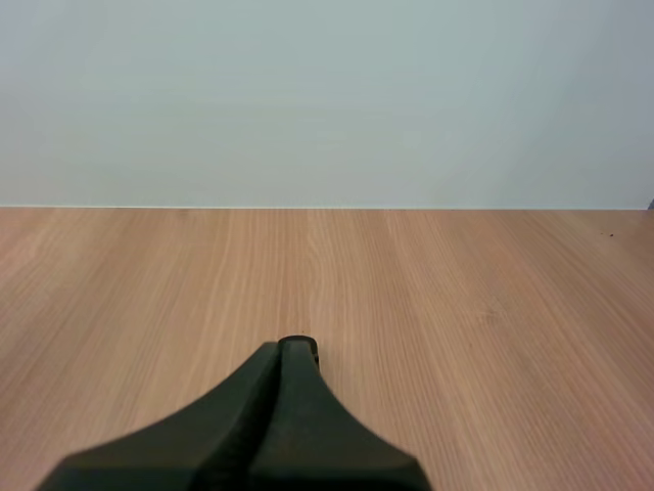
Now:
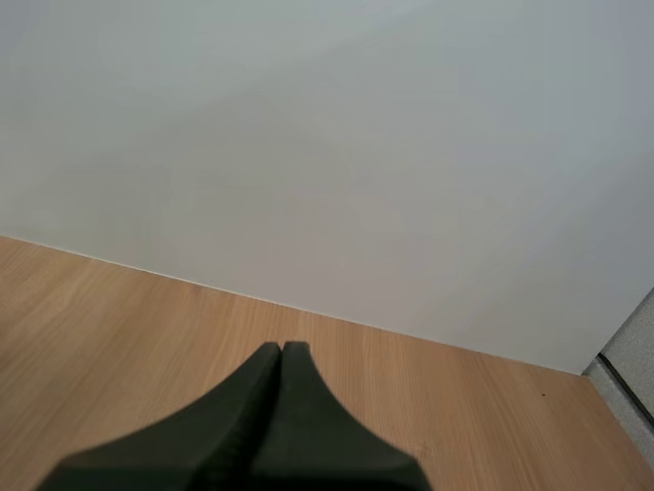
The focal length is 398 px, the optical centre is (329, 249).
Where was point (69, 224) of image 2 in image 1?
[16, 171]
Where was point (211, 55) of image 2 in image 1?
out of view
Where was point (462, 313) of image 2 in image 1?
[495, 165]
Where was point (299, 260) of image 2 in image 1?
[290, 144]
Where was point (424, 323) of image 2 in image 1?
[453, 189]
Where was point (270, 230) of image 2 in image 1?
[245, 114]
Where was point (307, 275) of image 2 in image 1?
[303, 163]
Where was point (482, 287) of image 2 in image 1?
[514, 124]
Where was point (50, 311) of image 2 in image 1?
[15, 265]
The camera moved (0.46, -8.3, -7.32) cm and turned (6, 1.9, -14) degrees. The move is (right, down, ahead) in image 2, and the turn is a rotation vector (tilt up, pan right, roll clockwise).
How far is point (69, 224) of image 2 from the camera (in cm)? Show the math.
In image 1: (16, 171)
Lens distortion: small
Corrected for the turn = (16, 171) rotated by (-6, -1.9, 14) degrees = (26, 137)
Shift in y = 137 - 224 = -87 px
Pixels from centre = 137 - 249 = -112 px
Depth = (focal length * move down - pixels from centre * move ahead) / shift = (398 * (-8.3) - (-112) * (-7.32)) / (-87) = (-3303.4 - 819.84) / (-87) = -4123.24 / (-87) = 47.4 cm
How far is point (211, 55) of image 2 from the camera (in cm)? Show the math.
In image 1: out of view, so can't triangulate
Depth by eye ~ 36.0 cm
